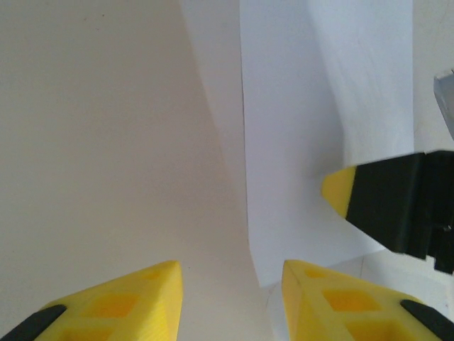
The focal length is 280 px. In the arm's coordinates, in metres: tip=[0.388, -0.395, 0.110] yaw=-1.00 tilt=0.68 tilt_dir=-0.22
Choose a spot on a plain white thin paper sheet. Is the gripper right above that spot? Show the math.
Plain white thin paper sheet: at (319, 106)
Where the gripper would land: (160, 230)
Gap right in the picture ≈ 0.132 m
Gap up in the picture ≈ 0.087 m
Picture right, in the arm's axes = (cos(yaw), sin(yaw)) = (cos(-1.00), sin(-1.00)) = (0.540, -0.841)
Picture up, in the arm's axes = (-sin(yaw), cos(yaw)) = (0.841, 0.540)
Move = gap right × picture right + gap up × picture up = 0.132 × (0.540, -0.841) + 0.087 × (0.841, 0.540) = (0.144, -0.064) m
Goal = tip + move = (0.388, -0.395) + (0.144, -0.064) = (0.532, -0.459) m
Length of the move = √(0.144² + (-0.064)²) = 0.158 m
Lined up (within 0.02 m)? 0.158 ≥ 0.02, so no
